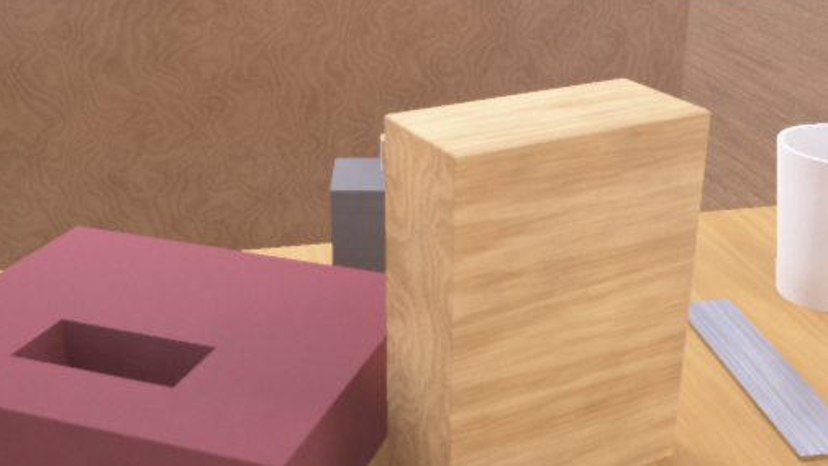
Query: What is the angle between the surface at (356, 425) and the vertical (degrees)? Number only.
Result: 0
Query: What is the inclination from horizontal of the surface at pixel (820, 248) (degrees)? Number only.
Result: 83
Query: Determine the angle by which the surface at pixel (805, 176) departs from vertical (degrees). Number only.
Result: 7
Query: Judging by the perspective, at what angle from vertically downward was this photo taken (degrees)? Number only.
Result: 67
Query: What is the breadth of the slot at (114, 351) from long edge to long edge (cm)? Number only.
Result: 4
